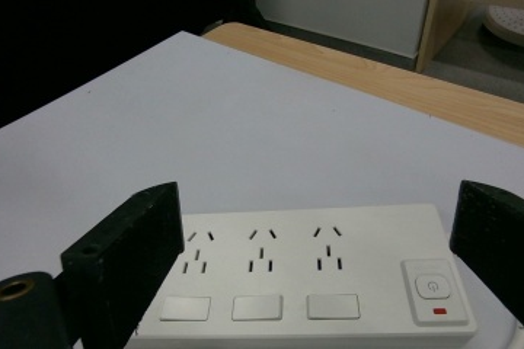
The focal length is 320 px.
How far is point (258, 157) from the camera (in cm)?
30.0
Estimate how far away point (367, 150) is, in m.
0.293
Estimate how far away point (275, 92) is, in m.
0.367
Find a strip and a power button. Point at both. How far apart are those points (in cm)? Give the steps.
Strip: at (307, 269), depth ≈ 19.8 cm
Power button: at (433, 287), depth ≈ 18.1 cm
Difference in the image plane ≈ 7.1 cm
Depth difference = 19.8 - 18.1 = 1.7 cm
Total distance = √(difference in the image plane² + depth difference²) = √(7.1² + 1.7²) = 7.3 cm
